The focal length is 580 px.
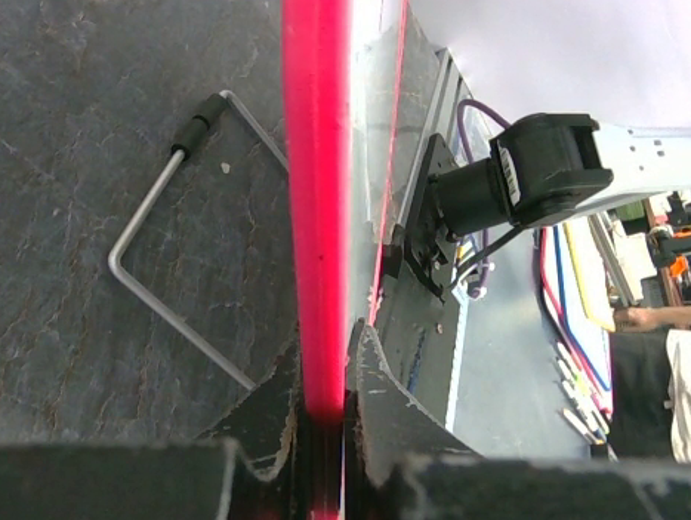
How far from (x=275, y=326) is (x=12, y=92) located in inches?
6.71

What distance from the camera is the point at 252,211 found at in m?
0.335

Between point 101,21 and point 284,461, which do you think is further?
point 101,21

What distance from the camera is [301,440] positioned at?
0.308 feet

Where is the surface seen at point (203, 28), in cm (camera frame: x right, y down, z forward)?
(-8.5, -13.8, 34.4)

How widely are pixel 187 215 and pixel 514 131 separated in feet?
1.006

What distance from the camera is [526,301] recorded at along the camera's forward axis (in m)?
0.754

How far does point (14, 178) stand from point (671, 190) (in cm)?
50.1

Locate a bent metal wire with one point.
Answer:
(148, 206)

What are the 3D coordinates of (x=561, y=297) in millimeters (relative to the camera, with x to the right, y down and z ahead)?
(318, 55, 858)

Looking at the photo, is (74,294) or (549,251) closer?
(74,294)

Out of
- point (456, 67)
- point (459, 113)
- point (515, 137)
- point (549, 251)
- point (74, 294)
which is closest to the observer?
point (74, 294)

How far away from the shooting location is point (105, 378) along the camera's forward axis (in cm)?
22.9

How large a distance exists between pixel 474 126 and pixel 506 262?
0.192 meters

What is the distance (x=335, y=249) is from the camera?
2.73 inches

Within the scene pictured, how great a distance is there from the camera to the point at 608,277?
1468mm

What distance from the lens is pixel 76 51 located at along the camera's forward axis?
26.0cm

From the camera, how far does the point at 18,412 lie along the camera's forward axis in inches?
7.75
